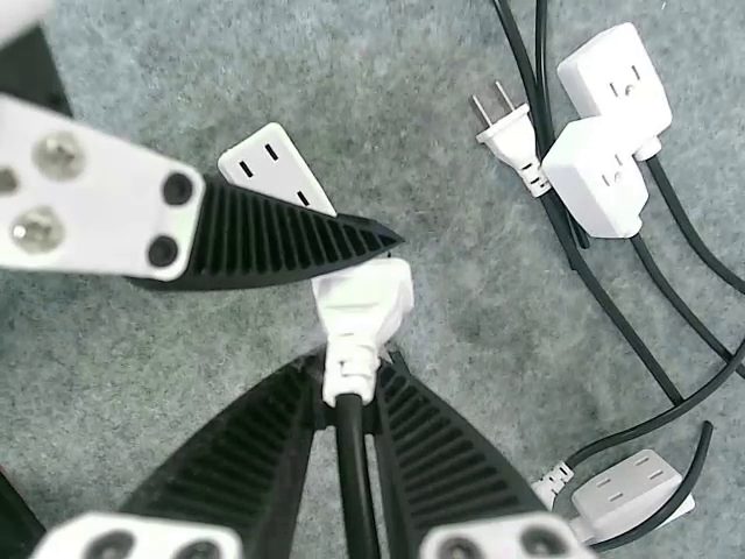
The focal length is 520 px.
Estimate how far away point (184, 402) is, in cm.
24.0
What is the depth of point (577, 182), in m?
0.220
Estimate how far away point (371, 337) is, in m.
0.131
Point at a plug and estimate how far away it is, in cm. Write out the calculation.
Pixel: (609, 78)
Edge pixels: (591, 41), (649, 157)
Size in pixels = √((649 - 591)² + (157 - 41)²) = 130 px
Physical size ≈ 5.6 cm
Depth = focal length · physical size / size in pixels = 520 · 5.6 / 130 = 22.4 cm
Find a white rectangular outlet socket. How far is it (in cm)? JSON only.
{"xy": [264, 163], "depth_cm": 20.8}
